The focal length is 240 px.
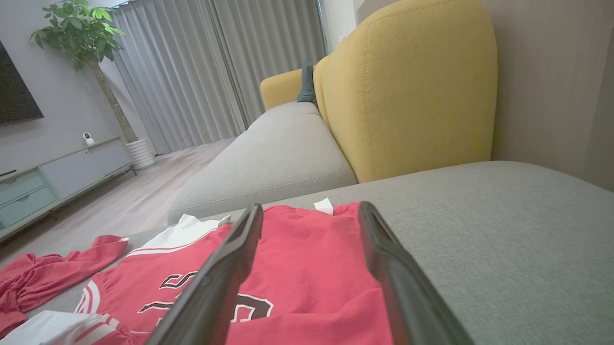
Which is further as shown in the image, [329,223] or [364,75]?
[364,75]

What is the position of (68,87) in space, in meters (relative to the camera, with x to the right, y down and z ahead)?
(-2.700, -1.178, 2.541)

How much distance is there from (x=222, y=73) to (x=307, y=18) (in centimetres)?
140.1

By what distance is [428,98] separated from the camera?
48.0cm

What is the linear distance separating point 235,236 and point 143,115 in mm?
4535

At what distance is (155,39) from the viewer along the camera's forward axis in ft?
10.58

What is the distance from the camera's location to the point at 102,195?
237.7 cm

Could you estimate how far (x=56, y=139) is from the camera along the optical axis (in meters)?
2.32

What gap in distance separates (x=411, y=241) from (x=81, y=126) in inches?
145.23

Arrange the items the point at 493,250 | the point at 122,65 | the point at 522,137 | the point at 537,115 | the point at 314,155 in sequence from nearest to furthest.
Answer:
the point at 493,250
the point at 537,115
the point at 522,137
the point at 314,155
the point at 122,65

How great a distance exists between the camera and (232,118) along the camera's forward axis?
3671 mm

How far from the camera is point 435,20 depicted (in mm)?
433

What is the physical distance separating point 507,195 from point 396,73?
0.982 ft

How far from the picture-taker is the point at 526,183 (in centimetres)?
33.4

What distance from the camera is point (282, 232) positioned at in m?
0.30

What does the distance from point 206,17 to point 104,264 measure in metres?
3.84

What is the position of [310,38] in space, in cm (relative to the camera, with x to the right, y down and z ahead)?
(4.5, -214.1, 325.4)

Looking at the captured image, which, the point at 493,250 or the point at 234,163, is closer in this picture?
the point at 493,250

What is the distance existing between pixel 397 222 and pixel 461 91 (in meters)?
0.36

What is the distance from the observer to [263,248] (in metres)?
0.29

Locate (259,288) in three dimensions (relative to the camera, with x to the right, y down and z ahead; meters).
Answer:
(-0.049, 0.101, 0.244)

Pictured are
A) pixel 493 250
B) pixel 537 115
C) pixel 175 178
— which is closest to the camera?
pixel 493 250
